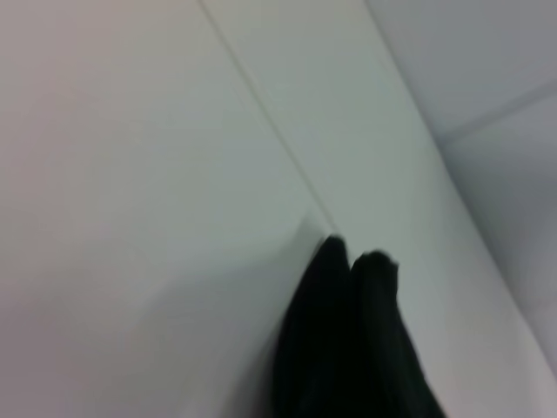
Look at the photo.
Camera-to-point at (428, 87) range?
0.91m
Let me know the depth of the point at (257, 134).
0.33m
Roughly how much farther back than the point at (110, 298) is the point at (190, 50)?
0.12m
How much distance separates the camera from the point at (258, 97)?
0.35m
Is it the point at (207, 268) or the point at (273, 216) that's closer to the camera?
The point at (207, 268)
Estimate, in the real 3D scene, the distance from the point at (110, 298) to the point at (273, 216).
0.14m
Distance, the point at (190, 50) to the point at (428, 87)?
0.69m
